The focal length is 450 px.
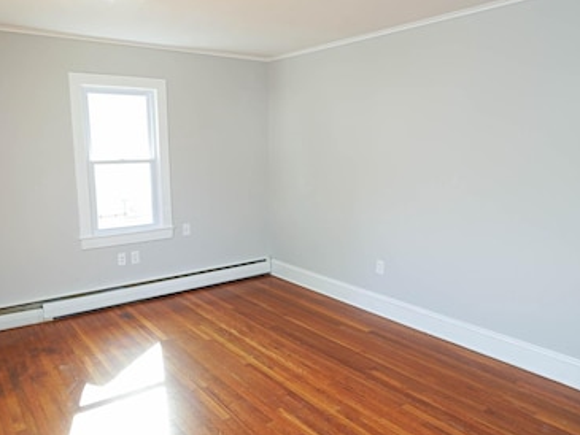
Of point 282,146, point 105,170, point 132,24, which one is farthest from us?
point 282,146

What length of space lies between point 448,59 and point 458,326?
6.59ft

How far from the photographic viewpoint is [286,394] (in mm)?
2802

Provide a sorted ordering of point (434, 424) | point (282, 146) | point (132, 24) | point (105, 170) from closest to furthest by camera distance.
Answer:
point (434, 424) < point (132, 24) < point (105, 170) < point (282, 146)

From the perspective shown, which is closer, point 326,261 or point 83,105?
point 83,105

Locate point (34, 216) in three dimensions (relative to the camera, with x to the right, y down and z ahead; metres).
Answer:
(-2.21, -0.01, 3.75)

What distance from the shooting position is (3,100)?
11.5 ft

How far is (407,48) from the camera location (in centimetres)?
364

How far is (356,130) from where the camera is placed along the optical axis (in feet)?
13.6

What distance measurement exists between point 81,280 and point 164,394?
5.99ft

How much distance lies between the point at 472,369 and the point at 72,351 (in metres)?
2.90

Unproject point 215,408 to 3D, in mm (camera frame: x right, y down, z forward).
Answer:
(-449, 1135, 2631)

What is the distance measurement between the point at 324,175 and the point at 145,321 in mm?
2188

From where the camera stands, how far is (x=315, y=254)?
4.77 meters

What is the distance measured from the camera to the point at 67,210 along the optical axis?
391cm

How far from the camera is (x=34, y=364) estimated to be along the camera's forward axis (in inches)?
121

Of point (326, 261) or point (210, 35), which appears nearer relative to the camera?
point (210, 35)

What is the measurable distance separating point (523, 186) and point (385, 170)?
45.0 inches

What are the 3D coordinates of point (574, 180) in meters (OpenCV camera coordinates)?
(1.73, -0.23, 2.87)

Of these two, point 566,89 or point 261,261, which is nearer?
point 566,89

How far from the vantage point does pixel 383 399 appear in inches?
110

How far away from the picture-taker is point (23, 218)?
12.1 feet

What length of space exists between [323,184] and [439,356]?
6.40 feet
